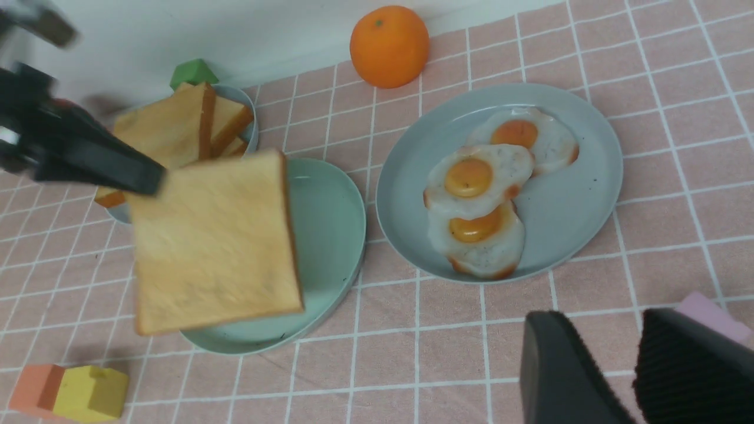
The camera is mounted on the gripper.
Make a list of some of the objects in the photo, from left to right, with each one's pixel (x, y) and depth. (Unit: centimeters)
red block: [35, 394]; 42.7 cm
yellow block: [86, 394]; 41.0 cm
gray plate: [121, 213]; 55.1 cm
green block: [195, 72]; 60.8 cm
light green plate: [327, 212]; 46.6 cm
orange fruit: [389, 46]; 48.7 cm
fried egg: [470, 182]; 40.7 cm
fried egg: [490, 245]; 38.8 cm
fried egg: [554, 148]; 41.3 cm
gray plate: [560, 211]; 39.1 cm
pink block: [695, 306]; 29.3 cm

